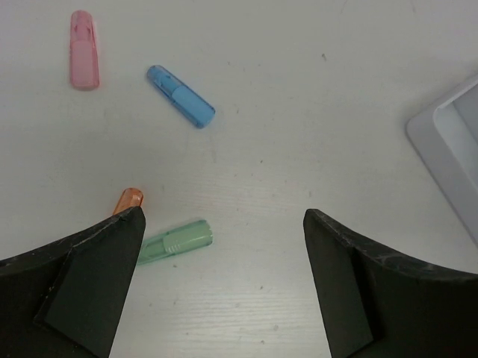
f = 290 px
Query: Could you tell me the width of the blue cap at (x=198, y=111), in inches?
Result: about 1in
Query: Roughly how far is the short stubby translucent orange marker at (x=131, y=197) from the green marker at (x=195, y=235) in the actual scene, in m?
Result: about 0.07m
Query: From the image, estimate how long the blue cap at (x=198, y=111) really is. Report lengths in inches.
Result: about 3in
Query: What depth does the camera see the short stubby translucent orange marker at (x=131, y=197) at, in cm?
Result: about 29cm
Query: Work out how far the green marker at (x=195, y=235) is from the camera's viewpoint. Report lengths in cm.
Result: about 30cm
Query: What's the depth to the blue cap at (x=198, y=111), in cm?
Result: about 31cm
